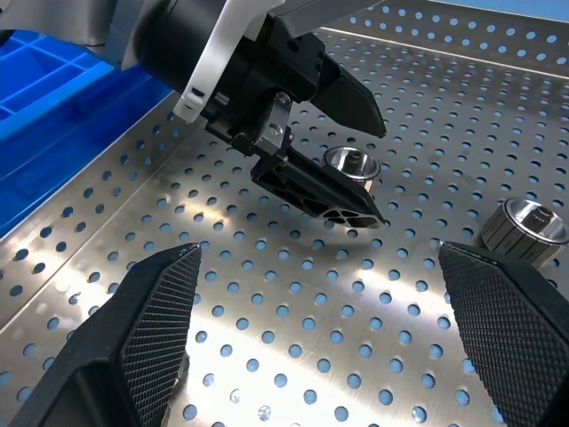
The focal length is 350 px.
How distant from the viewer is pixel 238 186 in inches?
9.68

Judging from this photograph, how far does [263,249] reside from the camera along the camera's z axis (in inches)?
8.43

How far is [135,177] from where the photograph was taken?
9.48 inches

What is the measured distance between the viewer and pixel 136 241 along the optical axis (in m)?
0.220

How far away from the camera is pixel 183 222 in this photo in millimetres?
228

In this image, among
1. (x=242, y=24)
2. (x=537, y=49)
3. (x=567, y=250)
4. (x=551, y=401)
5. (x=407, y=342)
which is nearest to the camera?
(x=551, y=401)

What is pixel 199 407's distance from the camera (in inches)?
6.40

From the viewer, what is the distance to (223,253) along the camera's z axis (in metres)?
0.215

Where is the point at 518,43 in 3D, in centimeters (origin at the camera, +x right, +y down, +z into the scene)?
(21.6, -15.1, 31.3)

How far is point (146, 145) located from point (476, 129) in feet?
0.819

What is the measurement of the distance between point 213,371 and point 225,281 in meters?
0.049

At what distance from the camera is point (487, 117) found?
0.933 feet

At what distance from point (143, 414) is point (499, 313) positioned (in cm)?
7.5

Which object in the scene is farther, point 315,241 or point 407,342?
point 315,241

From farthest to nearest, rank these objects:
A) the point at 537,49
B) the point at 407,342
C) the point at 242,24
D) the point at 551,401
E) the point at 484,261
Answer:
1. the point at 537,49
2. the point at 407,342
3. the point at 242,24
4. the point at 484,261
5. the point at 551,401

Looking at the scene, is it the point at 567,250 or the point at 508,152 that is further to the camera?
the point at 508,152

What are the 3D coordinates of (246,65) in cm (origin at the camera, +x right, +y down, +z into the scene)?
(-1.4, -6.4, 15.5)

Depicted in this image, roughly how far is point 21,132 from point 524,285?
0.254m

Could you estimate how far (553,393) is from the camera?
6.1 cm

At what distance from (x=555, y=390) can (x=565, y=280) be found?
0.590 ft

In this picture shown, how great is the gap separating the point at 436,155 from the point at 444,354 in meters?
0.146

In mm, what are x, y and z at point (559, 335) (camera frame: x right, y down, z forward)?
(49, 21, 60)

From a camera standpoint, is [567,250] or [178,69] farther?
[567,250]
